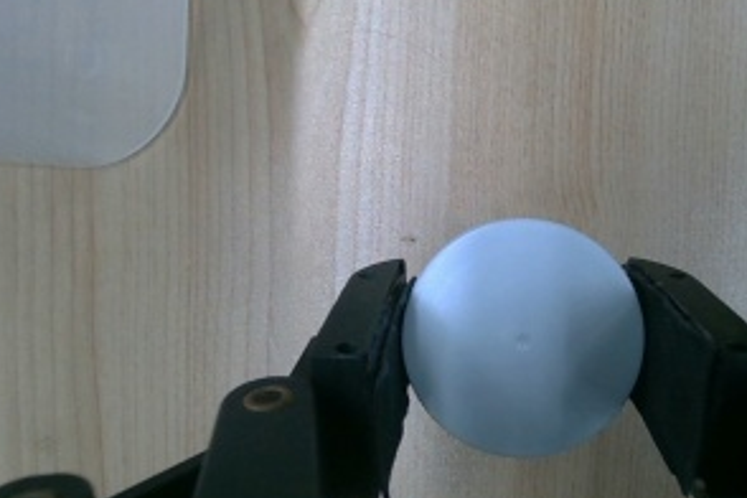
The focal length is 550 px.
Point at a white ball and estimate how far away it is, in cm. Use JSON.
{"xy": [522, 334], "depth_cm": 8.4}
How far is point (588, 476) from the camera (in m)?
0.147
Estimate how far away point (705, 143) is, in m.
0.140
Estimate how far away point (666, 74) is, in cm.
13.9
